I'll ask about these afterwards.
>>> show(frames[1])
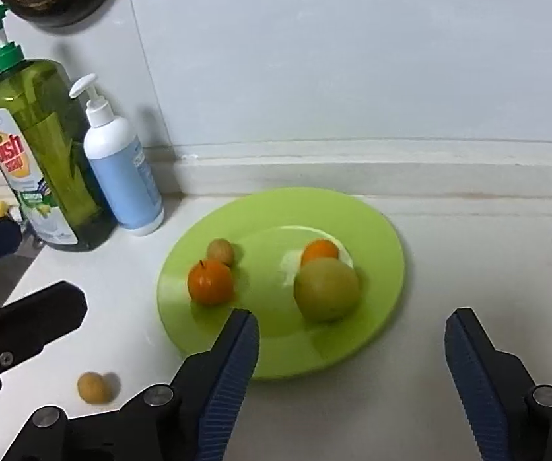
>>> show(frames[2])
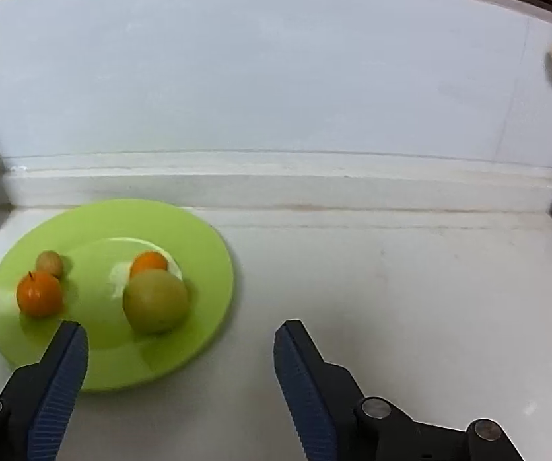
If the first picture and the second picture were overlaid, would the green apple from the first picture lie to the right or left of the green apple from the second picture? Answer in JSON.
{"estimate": "right"}
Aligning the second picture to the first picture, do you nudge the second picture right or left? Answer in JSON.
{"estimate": "right"}
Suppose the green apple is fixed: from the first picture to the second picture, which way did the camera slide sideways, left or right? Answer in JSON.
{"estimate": "right"}
